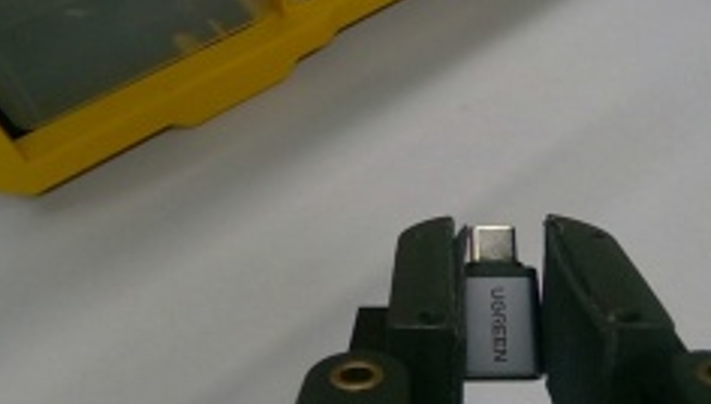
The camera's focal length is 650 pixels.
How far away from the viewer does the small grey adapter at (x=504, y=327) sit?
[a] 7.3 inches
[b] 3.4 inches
b
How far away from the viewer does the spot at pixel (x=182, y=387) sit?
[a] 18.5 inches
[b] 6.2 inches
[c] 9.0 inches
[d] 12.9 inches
c
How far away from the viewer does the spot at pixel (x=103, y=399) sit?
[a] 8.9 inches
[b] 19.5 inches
a
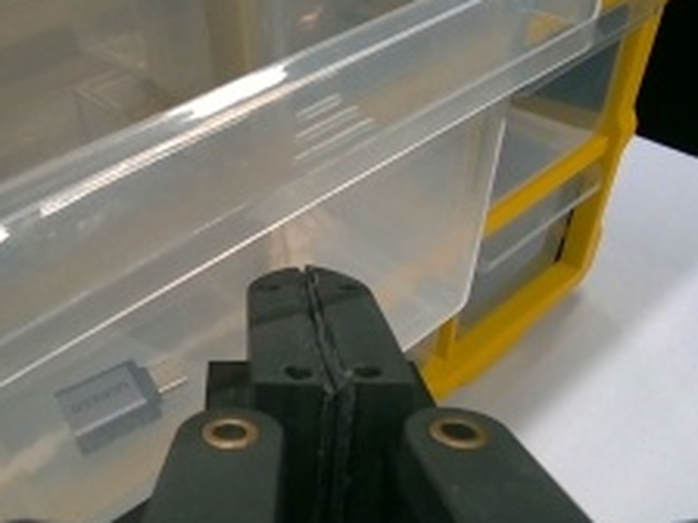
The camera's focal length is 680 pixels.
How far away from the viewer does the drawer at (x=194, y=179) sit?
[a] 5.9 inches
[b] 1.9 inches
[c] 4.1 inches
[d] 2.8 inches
d
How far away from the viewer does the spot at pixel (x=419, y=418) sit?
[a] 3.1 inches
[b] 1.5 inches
a
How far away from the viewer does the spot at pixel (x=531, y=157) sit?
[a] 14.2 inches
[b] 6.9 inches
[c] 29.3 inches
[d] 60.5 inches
a
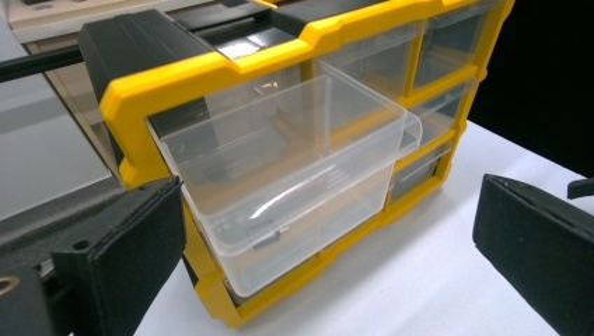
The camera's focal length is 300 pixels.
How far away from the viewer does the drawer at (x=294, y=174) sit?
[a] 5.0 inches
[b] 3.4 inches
a
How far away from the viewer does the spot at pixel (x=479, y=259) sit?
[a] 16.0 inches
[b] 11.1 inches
a
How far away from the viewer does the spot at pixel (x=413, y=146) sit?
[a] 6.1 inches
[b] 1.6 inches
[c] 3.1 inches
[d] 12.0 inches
a
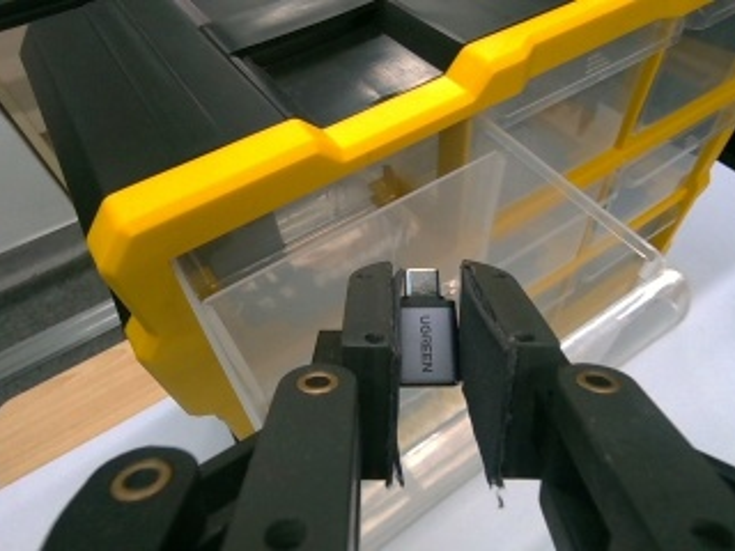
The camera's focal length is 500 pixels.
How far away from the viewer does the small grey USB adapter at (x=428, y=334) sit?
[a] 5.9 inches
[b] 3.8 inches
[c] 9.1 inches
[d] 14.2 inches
b
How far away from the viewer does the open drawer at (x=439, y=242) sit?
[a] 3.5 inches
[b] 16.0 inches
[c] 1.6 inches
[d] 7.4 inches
d
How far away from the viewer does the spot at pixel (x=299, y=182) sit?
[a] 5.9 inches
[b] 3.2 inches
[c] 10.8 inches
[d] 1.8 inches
a
